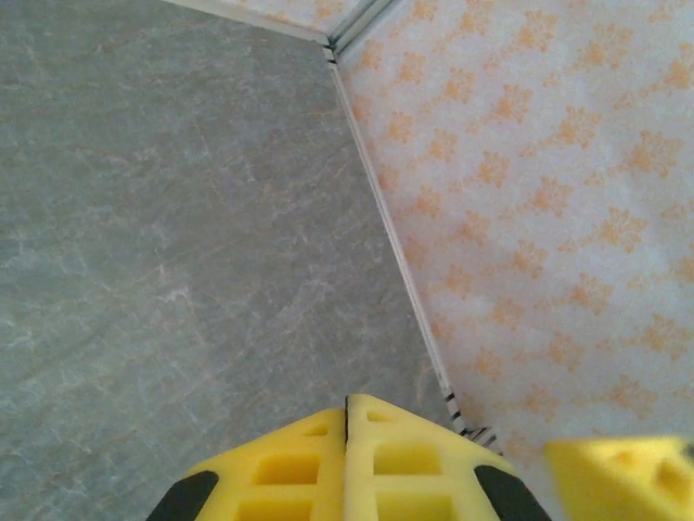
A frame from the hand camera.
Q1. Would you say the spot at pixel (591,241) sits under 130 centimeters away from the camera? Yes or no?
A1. yes

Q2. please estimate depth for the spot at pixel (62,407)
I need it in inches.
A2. approx. 13.5 inches

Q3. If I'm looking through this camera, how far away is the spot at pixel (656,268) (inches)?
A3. approx. 20.3 inches

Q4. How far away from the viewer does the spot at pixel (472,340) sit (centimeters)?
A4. approx. 70.6 centimeters

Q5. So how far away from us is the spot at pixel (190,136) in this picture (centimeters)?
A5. approx. 49.9 centimeters

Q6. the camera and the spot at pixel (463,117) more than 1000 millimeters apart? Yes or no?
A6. no

